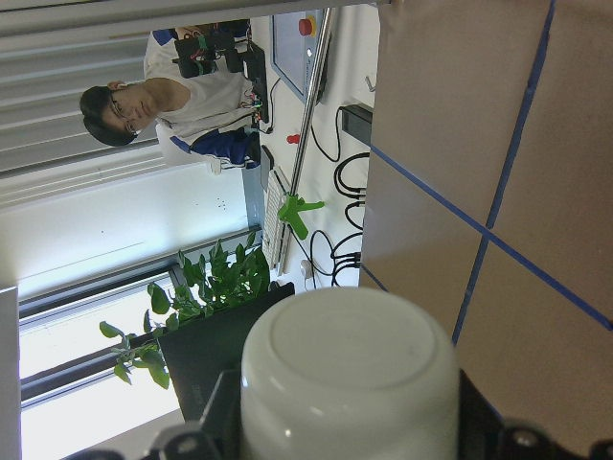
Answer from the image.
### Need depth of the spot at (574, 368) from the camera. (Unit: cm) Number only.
45.8

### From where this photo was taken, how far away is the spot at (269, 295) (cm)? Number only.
99.9

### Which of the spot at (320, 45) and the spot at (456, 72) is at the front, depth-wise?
spot at (456, 72)

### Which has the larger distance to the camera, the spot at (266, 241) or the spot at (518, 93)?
spot at (266, 241)

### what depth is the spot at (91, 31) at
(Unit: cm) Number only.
39.6

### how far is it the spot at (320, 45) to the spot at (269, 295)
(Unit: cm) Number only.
52.9

